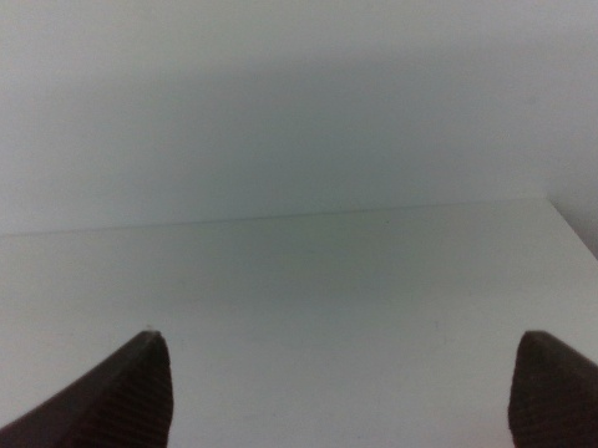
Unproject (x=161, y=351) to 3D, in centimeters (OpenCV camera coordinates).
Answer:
(-2.6, 2.5, 10.9)

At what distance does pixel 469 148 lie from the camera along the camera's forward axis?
1.986ft

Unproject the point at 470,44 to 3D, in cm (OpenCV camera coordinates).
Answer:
(17.0, -17.9, 55.7)

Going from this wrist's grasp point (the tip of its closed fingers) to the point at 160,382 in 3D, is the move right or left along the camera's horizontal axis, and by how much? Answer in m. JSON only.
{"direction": "left", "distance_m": 0.036}

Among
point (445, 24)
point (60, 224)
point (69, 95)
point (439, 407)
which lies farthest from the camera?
point (60, 224)

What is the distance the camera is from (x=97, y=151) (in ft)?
2.07

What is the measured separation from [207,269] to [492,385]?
28.3 centimetres

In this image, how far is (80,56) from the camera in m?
0.58

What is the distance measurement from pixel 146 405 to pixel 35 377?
368 millimetres

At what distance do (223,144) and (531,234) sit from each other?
333mm

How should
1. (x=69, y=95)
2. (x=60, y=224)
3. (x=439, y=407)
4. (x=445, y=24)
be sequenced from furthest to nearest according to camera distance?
(x=60, y=224) → (x=69, y=95) → (x=445, y=24) → (x=439, y=407)

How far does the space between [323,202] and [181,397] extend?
31.5 cm

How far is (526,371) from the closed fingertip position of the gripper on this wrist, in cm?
3.6

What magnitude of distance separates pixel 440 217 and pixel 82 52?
0.41 m

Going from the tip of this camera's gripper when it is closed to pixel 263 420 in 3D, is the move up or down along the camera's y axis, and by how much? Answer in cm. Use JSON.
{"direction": "down", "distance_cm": 9.4}

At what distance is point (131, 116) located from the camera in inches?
24.01

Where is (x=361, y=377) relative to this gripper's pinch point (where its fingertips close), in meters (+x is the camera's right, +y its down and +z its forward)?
(0.034, 0.075, 0.271)

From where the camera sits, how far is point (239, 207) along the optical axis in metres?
0.66

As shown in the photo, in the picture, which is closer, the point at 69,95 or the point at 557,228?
the point at 557,228

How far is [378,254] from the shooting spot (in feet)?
1.77

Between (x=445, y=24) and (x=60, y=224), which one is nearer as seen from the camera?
(x=445, y=24)

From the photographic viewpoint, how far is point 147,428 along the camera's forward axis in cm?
10.3

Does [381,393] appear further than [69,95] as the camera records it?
No

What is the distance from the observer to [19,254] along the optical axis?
23.35 inches

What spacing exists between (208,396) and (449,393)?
6.32 inches

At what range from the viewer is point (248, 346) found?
16.96 inches

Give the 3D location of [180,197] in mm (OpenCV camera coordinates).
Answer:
(-137, -31, 652)
